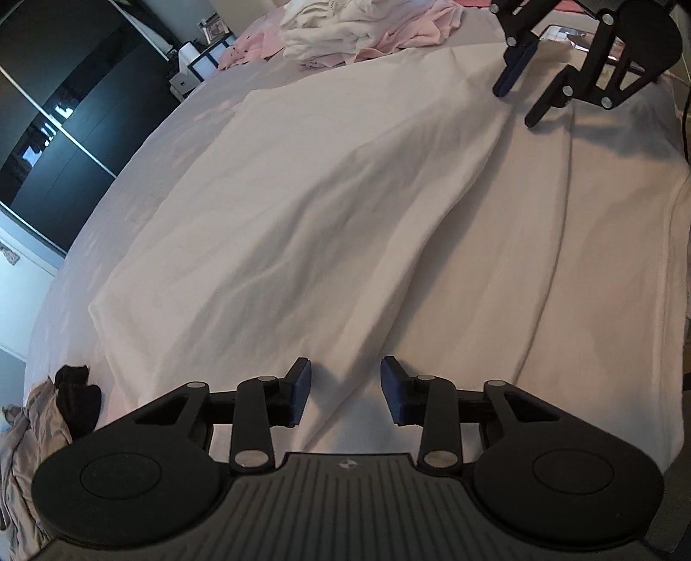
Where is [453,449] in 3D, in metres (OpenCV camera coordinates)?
(0.024, 0.036, 0.064)

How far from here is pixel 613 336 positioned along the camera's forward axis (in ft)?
0.385

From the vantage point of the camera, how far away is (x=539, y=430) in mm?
62

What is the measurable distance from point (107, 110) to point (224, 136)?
2075 millimetres

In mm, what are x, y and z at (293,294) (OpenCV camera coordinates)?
(-30, 3, 179)

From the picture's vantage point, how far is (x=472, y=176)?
187 mm

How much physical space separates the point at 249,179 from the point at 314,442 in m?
0.298

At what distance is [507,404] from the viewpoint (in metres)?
0.080

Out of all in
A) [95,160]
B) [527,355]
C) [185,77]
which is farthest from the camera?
[95,160]

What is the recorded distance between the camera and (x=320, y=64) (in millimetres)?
459

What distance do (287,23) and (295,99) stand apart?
6.62 inches

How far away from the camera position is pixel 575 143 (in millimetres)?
173

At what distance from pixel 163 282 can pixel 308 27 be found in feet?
1.425

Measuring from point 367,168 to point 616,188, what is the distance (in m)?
0.165

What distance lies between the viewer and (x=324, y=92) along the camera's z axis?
0.387 metres

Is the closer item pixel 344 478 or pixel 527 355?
pixel 344 478

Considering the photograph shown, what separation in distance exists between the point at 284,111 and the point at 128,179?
85.8cm

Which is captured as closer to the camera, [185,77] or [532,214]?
[532,214]

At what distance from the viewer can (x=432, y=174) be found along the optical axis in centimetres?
19.0

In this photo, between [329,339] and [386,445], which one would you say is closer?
[386,445]

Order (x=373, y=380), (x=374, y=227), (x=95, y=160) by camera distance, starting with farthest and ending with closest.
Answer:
(x=95, y=160)
(x=374, y=227)
(x=373, y=380)

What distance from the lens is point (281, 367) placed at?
17.0 centimetres

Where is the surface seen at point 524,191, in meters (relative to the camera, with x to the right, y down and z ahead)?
(0.114, -0.062, 0.178)
